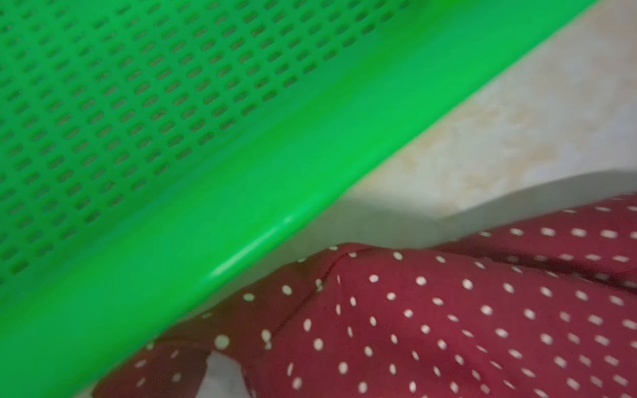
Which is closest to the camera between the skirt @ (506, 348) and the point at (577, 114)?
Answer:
skirt @ (506, 348)
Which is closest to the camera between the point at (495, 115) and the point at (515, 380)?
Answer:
point at (515, 380)
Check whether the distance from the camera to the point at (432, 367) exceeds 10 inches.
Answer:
No.
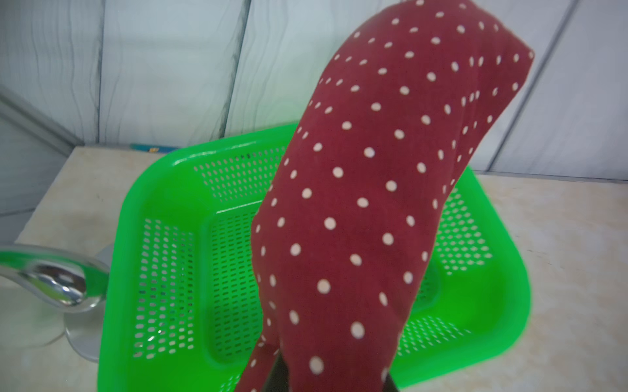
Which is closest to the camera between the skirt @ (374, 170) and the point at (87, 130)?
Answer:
skirt @ (374, 170)
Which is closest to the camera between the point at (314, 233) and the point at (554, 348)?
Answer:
point at (314, 233)
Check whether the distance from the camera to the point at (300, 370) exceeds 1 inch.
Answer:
Yes.
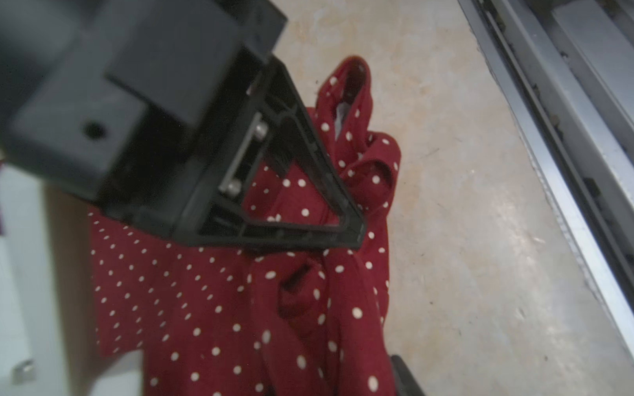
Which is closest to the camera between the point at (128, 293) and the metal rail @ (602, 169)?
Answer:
metal rail @ (602, 169)
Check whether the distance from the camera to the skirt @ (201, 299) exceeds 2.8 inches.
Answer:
Yes.
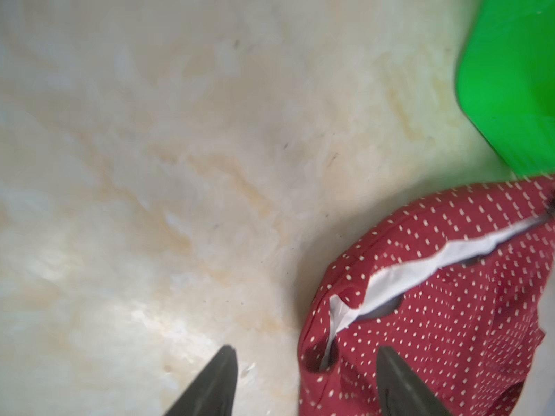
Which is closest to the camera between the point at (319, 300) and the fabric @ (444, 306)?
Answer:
point at (319, 300)
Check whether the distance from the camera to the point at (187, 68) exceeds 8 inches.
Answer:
No.
